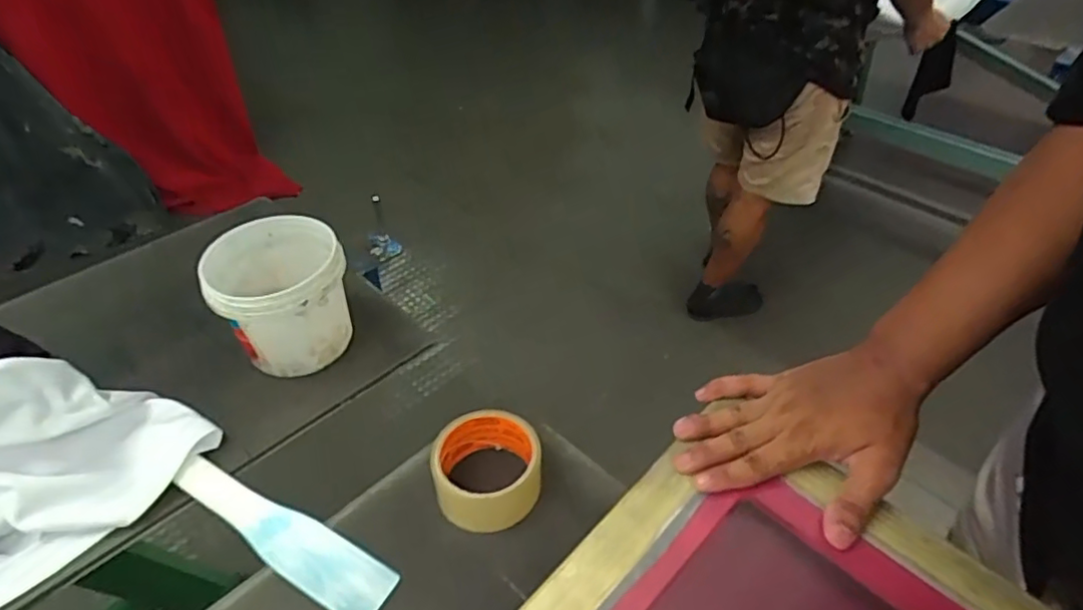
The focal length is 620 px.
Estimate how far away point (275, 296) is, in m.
0.582
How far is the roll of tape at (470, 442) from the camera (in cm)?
53.4
